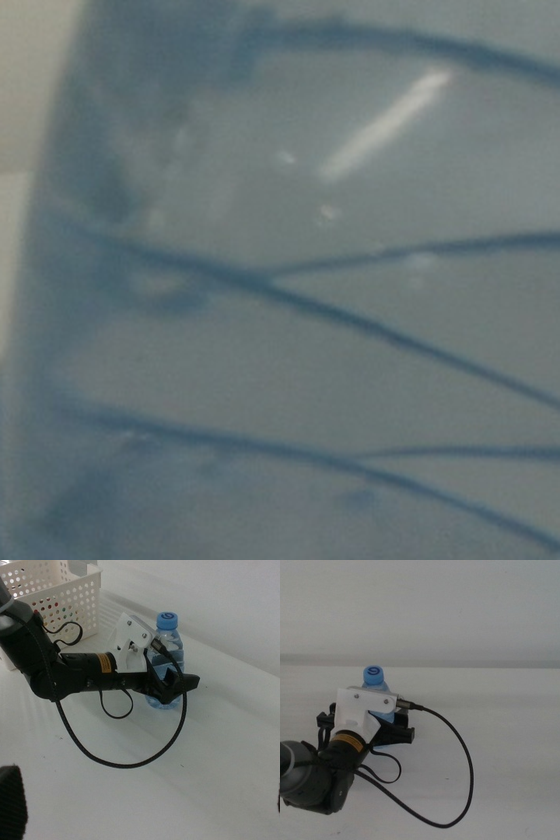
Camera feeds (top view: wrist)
The z-distance from the camera to the bottle at pixel (510, 286) is 10.8 inches.
The camera depth at pixel (286, 434) is 8.8 inches.
The bottle at pixel (510, 286) and pixel (286, 434) sit about 3.5 inches from each other.
The depth of pixel (552, 280) is 10.9 inches.
Pixel (470, 372) is at a depth of 9.6 inches.
Pixel (229, 62) lies at roughly 12.6 inches from the camera.
A straight line from pixel (229, 62) to pixel (307, 449) would be 6.0 inches long.
In camera coordinates, pixel (307, 449) has a depth of 8.7 inches.
